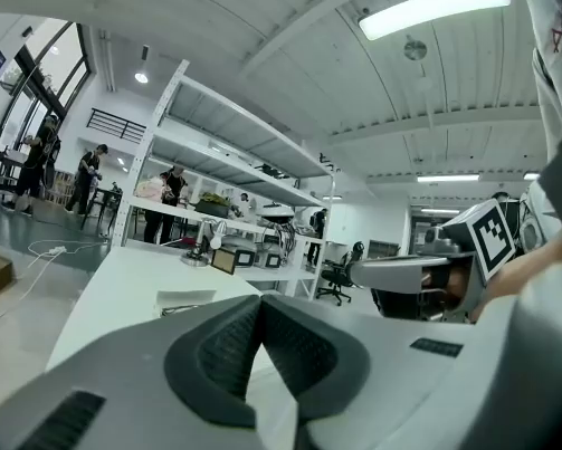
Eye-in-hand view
Ranking the surface at (412, 169) and the white table near (118, 281) by depth, the farther comes out as the surface at (412, 169).
The distance of the surface at (392, 144) from the white table near (118, 281) is about 3.8 m.
The distance from the surface at (334, 235) to the surface at (412, 169) is 3.1 m.
The distance from the surface at (361, 303) to the surface at (327, 125) is 3.3 m.
Of the surface at (334, 235) and the surface at (327, 125), the one farther from the camera is the surface at (334, 235).
The segment joining the surface at (198, 207) and the surface at (264, 192) has a length of 0.8 m.
From where the picture was taken, the surface at (361, 303) is about 3.0 m away.
